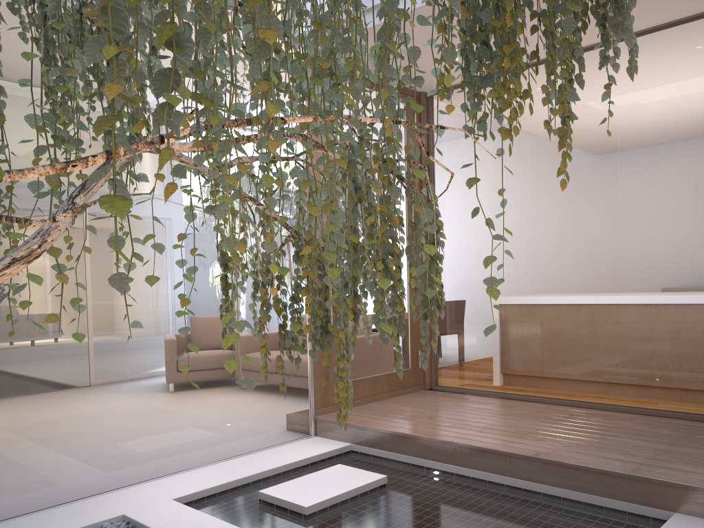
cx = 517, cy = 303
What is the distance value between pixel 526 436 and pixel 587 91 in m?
2.32

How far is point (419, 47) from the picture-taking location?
820mm

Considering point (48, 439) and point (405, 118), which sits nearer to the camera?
point (405, 118)

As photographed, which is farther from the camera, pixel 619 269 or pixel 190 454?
pixel 619 269

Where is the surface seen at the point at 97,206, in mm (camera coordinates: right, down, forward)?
(-2118, -487, 2919)

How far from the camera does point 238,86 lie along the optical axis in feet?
2.11

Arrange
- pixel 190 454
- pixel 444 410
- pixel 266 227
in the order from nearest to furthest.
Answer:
pixel 266 227 → pixel 190 454 → pixel 444 410

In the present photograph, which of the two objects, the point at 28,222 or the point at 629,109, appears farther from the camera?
the point at 629,109

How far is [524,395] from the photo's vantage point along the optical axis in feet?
14.2

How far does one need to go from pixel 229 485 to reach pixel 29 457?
89cm

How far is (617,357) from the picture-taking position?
3.88m

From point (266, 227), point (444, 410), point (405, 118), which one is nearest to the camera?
point (405, 118)

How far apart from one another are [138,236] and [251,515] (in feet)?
5.26

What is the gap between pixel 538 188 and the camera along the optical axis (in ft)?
13.8

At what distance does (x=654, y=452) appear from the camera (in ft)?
9.62

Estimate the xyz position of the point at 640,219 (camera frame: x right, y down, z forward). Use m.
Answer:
(0.80, -0.54, 3.75)

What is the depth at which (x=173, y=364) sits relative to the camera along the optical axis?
3.23 m

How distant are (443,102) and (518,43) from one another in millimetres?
3714

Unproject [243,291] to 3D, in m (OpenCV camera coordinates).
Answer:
(-0.85, -0.04, 1.80)

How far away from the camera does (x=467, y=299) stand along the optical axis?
4622 millimetres

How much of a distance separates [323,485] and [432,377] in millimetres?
1924

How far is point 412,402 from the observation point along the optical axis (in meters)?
4.34

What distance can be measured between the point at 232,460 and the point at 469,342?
1.86 metres
